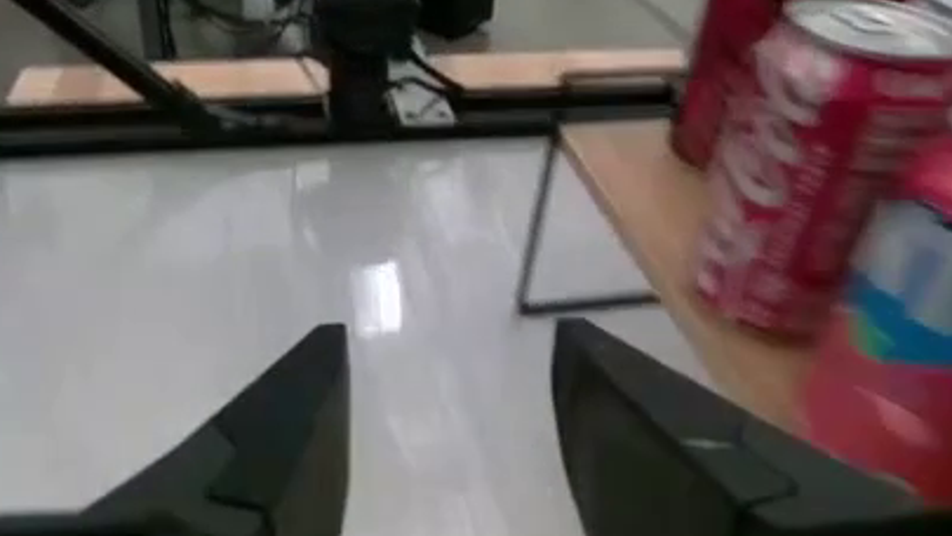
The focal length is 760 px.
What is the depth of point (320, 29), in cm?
64.9
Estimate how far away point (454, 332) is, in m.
0.518
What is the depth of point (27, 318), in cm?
51.4
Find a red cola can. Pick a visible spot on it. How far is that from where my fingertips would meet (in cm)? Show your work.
Where the fingertips would meet: pixel (449, 372), depth ~ 10.9 cm
Red cola can: pixel (861, 69), depth ~ 25.1 cm
Ahead = object depth - fingertip depth = 25.1 - 10.9 = 14.2 cm
Right of the fingertips ~ 15.1 cm
Down from the fingertips ~ -7.6 cm
Total distance = sqrt(ahead**2 + right**2 + down**2) = sqrt(14.2**2 + 15.1**2 + (-7.6)**2) = 22.1 cm
